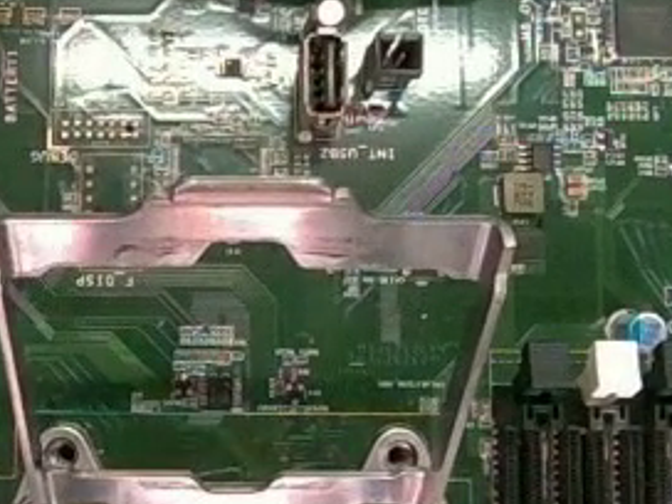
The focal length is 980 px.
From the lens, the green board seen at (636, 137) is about 17.8 centimeters away.
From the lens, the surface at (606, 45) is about 17.9 centimeters away.
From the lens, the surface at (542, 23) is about 17.8 centimeters away.
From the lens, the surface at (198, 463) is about 15.9 centimeters away.
